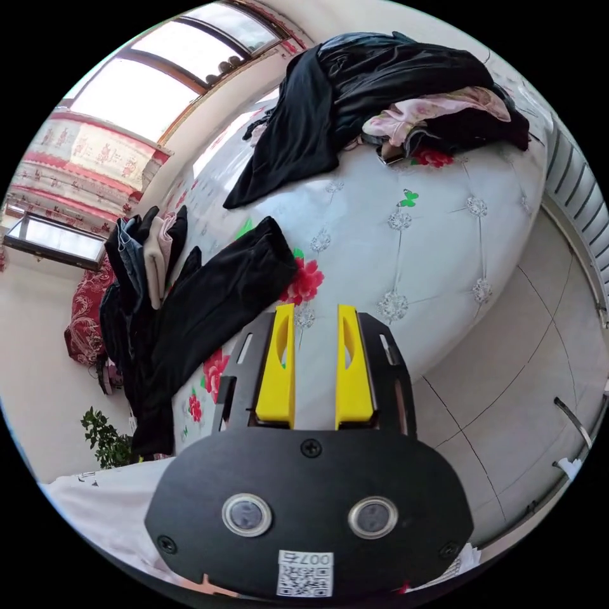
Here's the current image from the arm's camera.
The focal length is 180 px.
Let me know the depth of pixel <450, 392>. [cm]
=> About 14.7cm from the camera.
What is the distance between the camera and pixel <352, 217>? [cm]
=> Roughly 24.2cm from the viewpoint.
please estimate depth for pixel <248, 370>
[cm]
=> It's roughly 7.6cm from the lens.
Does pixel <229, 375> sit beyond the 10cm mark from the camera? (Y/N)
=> N
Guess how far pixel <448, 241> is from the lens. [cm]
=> Somewhere near 16.9cm.
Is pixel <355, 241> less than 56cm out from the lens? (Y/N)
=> Y
